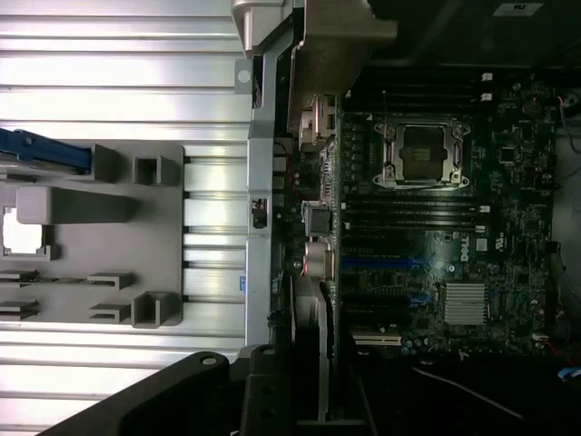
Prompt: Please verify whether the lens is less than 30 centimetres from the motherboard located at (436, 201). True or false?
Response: false

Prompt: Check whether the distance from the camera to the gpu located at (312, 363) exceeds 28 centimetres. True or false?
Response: false

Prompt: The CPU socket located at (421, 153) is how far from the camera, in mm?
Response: The CPU socket located at (421, 153) sits about 378 millimetres away.

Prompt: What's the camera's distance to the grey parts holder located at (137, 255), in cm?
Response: Estimated at 40.6 centimetres.

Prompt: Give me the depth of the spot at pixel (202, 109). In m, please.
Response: About 0.404 metres.

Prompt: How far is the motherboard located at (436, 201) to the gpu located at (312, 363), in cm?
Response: Roughly 30.9 centimetres.

